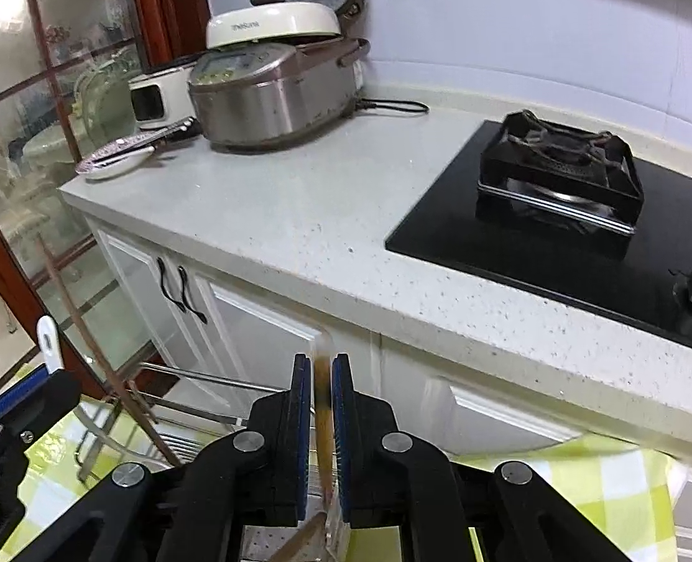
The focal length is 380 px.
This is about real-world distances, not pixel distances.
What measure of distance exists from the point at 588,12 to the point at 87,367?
1.588 m

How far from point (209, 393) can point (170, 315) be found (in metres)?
0.322

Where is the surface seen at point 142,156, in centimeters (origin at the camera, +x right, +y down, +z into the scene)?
(-39.8, -24.5, 65.1)

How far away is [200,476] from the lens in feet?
0.215

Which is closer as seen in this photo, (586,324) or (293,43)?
(586,324)

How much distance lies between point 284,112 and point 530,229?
1.355 ft

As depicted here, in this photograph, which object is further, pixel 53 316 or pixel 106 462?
pixel 53 316

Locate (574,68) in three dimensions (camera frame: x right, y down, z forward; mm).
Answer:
(444, -398, 552)

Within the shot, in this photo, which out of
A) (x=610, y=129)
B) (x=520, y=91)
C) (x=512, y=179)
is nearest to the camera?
(x=512, y=179)

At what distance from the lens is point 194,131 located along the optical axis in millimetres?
738

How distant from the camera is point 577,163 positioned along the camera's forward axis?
387 millimetres

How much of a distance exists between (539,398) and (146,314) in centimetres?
89.9

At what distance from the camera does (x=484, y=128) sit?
62.3cm

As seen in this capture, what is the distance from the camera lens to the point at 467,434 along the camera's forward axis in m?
0.426

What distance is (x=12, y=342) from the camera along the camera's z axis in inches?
56.82

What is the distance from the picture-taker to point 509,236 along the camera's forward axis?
37.5 cm

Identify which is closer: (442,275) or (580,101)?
(442,275)

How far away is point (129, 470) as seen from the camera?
6.4cm

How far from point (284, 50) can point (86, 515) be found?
61.1 cm

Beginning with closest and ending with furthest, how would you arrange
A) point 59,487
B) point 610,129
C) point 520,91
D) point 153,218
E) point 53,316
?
1. point 59,487
2. point 153,218
3. point 610,129
4. point 520,91
5. point 53,316

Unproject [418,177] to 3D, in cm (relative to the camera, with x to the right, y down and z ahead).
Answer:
(9.8, -13.8, 49.6)

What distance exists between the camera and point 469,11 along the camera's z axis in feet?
1.931

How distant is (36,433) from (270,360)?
0.501 m
